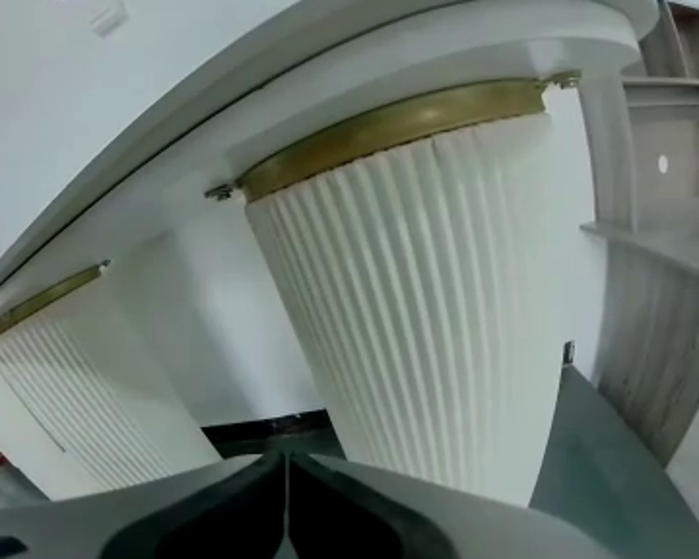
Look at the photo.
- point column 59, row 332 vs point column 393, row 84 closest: Point column 393, row 84.
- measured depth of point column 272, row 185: 19.4 centimeters.
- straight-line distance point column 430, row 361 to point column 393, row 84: 16.9 centimeters.
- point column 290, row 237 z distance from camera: 20.4 centimeters.
